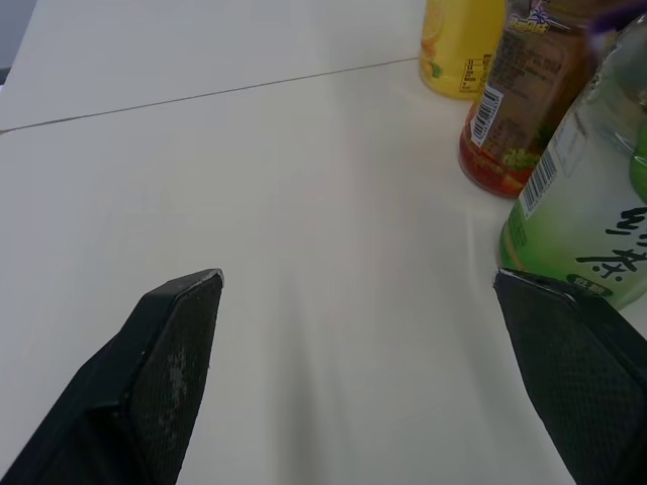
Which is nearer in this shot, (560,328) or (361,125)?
(560,328)

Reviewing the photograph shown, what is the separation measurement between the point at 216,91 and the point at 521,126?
0.668 ft

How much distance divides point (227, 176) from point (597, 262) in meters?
0.19

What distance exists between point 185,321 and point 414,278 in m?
0.14

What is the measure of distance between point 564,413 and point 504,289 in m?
0.03

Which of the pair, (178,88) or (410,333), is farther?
(178,88)

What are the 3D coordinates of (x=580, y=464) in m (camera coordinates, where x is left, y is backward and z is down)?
(-0.044, -0.069, 0.038)

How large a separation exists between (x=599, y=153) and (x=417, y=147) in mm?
129

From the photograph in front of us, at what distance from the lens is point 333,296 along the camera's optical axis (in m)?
0.20

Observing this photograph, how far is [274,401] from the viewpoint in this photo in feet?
0.56

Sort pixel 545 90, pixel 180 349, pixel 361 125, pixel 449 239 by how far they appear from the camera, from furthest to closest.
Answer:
1. pixel 361 125
2. pixel 449 239
3. pixel 545 90
4. pixel 180 349

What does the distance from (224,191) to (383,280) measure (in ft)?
0.35

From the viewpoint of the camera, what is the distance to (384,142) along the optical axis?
0.817 feet

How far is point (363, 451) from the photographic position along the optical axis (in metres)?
0.16

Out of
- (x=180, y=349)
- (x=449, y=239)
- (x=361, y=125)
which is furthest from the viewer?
(x=361, y=125)

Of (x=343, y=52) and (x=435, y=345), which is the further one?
(x=343, y=52)

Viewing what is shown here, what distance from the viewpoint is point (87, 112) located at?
0.929ft

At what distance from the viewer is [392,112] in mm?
264

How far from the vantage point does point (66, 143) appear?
0.889 feet

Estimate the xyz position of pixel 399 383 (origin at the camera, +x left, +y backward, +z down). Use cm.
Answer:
(-3.2, -17.1, 6.0)

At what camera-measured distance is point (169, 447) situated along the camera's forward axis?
6.7cm

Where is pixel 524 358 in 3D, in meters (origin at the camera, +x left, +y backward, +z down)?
(-0.044, -0.088, 0.026)

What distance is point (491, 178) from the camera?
21.6 centimetres
